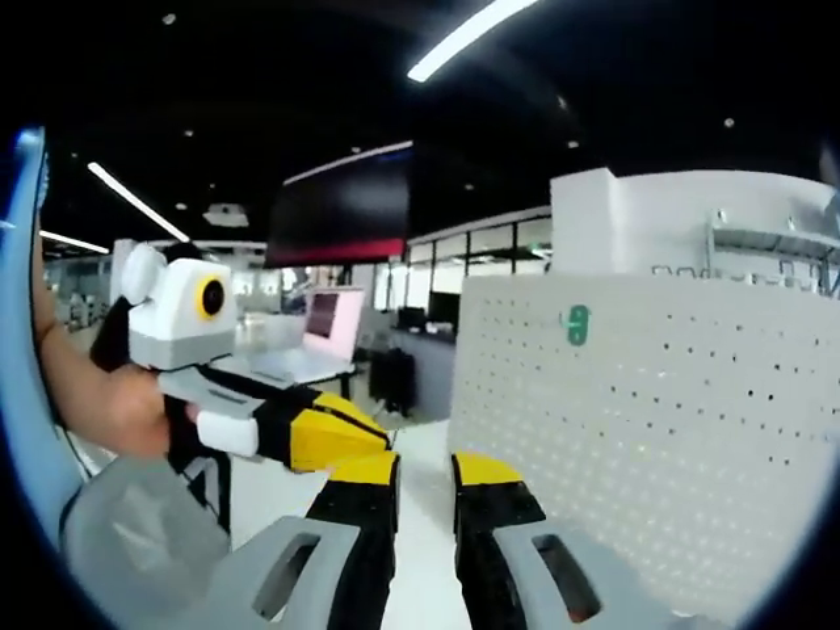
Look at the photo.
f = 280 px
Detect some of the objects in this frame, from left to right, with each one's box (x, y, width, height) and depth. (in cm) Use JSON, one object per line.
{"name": "laptop", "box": [251, 287, 114, 98], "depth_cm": 86.3}
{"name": "large black television", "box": [265, 147, 147, 121], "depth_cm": 70.6}
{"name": "black computer monitor", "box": [398, 307, 29, 24], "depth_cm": 302.4}
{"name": "black computer monitor", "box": [428, 291, 33, 40], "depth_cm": 303.6}
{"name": "green plastic hook", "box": [566, 304, 25, 42], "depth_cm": 27.2}

